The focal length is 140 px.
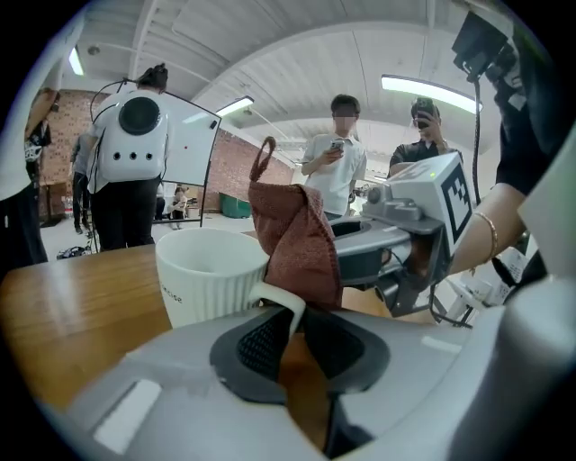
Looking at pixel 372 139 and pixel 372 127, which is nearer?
pixel 372 127

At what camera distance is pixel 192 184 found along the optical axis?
1.308 m

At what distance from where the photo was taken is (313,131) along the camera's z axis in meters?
3.022

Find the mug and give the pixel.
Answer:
(209, 271)

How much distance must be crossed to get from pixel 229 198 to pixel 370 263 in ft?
13.386

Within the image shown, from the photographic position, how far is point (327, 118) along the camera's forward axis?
7.108ft

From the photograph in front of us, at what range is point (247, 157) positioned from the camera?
393.7 centimetres

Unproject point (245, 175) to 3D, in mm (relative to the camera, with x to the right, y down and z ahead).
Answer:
(-1588, -1952, 4151)

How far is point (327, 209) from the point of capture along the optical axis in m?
0.956

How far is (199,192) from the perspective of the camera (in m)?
2.956

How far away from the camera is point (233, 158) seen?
3597mm

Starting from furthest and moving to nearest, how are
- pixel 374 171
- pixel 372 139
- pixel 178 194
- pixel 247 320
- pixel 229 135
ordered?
pixel 374 171 → pixel 229 135 → pixel 372 139 → pixel 178 194 → pixel 247 320

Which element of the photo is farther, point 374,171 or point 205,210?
point 374,171

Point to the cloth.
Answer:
[292, 239]

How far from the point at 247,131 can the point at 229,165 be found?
1.178 m

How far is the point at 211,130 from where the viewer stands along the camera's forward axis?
4.038 ft

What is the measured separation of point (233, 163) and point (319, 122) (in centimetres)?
266.5

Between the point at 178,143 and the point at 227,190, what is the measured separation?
2.976 metres

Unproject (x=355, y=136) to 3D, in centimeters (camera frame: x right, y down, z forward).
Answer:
(151.4, -236.3, 269.7)
